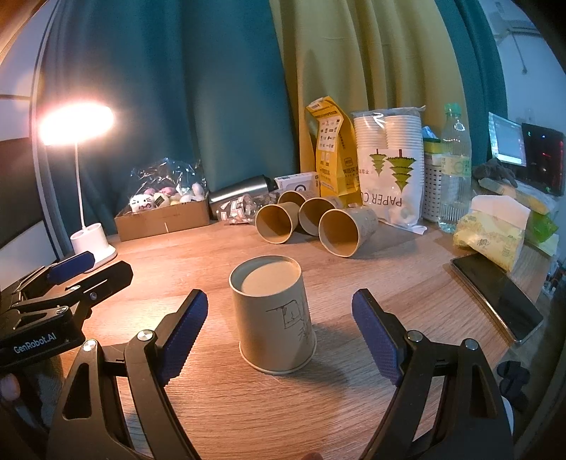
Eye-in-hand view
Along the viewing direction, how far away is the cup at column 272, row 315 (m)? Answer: 0.137
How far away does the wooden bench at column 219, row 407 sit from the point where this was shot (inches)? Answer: 5.0
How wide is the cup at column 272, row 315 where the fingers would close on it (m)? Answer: 0.054
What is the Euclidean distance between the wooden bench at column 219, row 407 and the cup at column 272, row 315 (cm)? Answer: 9.3
